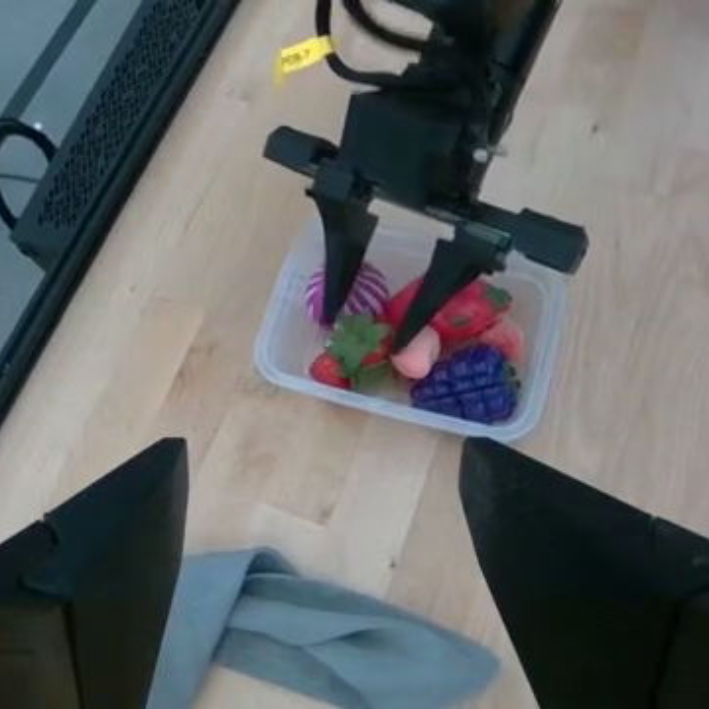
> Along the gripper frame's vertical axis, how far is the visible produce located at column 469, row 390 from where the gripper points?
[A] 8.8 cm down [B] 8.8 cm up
A
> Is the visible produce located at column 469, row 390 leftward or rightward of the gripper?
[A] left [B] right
B
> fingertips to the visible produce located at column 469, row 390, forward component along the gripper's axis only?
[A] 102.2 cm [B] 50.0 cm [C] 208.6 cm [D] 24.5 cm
D
